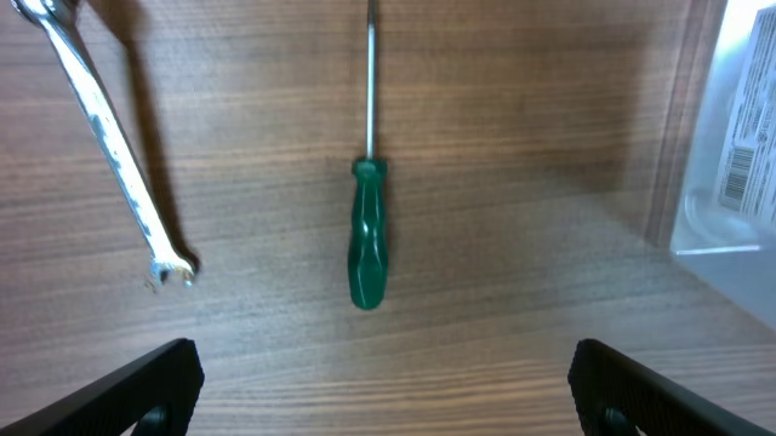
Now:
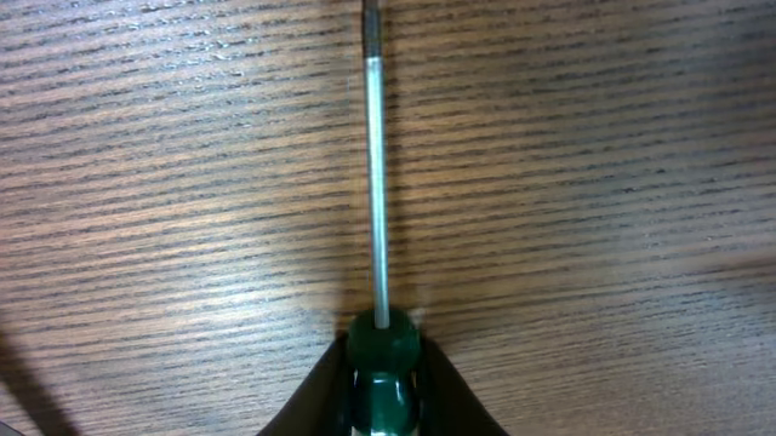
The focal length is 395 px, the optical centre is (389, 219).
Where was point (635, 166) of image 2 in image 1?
[488, 93]
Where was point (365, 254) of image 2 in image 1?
[361, 127]
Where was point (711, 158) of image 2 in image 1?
[521, 93]
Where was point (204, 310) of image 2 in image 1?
[273, 152]
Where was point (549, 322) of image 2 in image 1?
[452, 179]
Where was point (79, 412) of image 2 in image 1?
[183, 219]
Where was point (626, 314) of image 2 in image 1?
[491, 178]
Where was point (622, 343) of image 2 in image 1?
[491, 197]
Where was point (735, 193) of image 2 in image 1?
[535, 113]
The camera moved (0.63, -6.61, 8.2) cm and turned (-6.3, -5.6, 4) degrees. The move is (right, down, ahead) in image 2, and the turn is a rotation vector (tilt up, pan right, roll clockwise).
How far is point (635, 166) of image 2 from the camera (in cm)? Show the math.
Match in image 1: (488, 93)
Lens distortion: small
Without the rotation = (488, 93) rotated by (6.3, 5.6, -4) degrees = (524, 30)
Parallax in y = 30 − 166 = -136 px
Pixels from centre = 30 − 219 = -189 px
Depth = (focal length × move down − pixels from centre × move ahead) / parallax = (395 × (-6.61) − (-189) × 8.2) / (-136) = (-2610.95 − (-1549.8)) / (-136) = -1061.15 / (-136) = 7.8 cm
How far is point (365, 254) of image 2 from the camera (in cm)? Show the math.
Match in image 1: (361, 127)
Lens distortion: small
Without the rotation = (361, 127) rotated by (6.3, 5.6, -4) degrees = (391, 81)
Parallax in y = 81 − 254 = -173 px
Pixels from centre = 81 − 219 = -138 px
Depth = (focal length × move down − pixels from centre × move ahead) / parallax = (395 × (-6.61) − (-138) × 8.2) / (-173) = (-2610.95 − (-1131.6)) / (-173) = -1479.35 / (-173) = 8.6 cm
